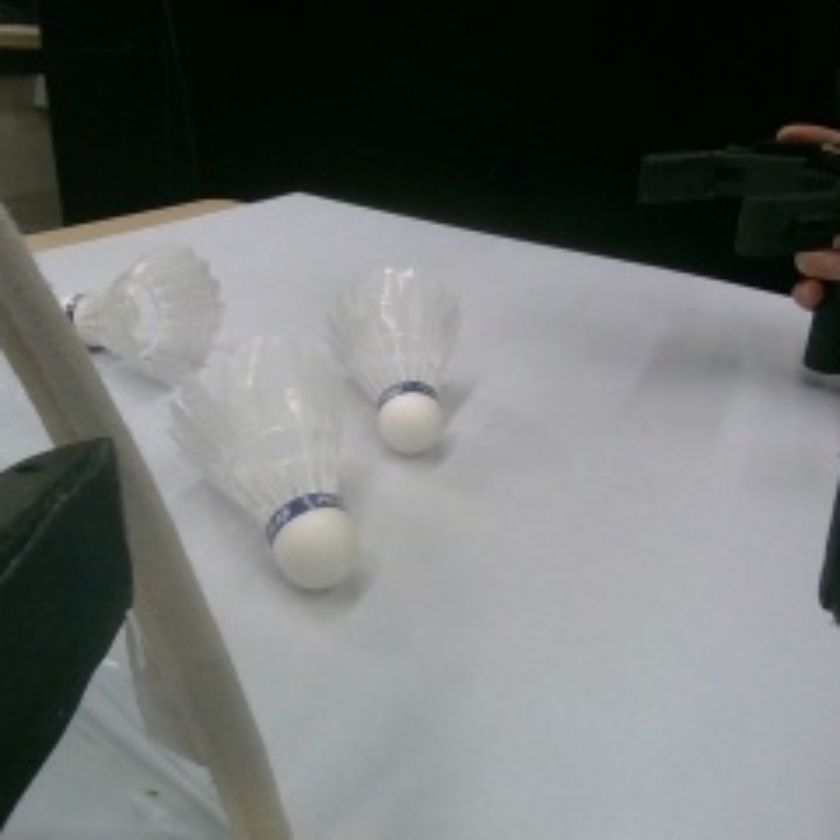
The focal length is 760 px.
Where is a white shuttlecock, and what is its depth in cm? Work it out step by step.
Position in the image: (253, 411)
Endpoints: (206, 474), (338, 457)
Apparent span = √((338 - 206)² + (474 - 457)²) = 133 px
Real span ≈ 4.6 cm
Depth = focal length · real span / apparent span = 760 · 4.6 / 133 = 26.3 cm
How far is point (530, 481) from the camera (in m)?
0.303
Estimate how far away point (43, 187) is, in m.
1.377
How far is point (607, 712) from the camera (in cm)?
20.1
